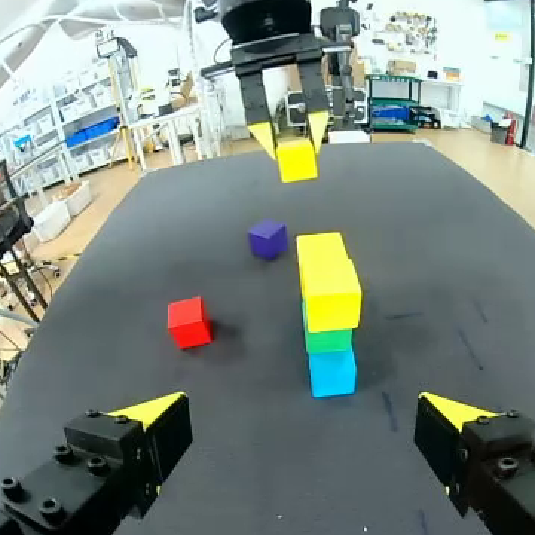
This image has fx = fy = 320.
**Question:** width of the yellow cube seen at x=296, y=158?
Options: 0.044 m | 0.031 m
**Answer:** 0.031 m

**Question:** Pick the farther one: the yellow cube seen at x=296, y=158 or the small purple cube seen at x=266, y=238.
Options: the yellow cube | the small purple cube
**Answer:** the small purple cube

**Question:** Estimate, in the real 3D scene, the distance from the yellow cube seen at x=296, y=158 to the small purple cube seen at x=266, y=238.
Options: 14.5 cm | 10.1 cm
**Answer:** 10.1 cm

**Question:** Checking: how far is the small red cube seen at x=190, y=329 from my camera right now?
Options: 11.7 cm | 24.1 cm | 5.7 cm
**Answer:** 24.1 cm

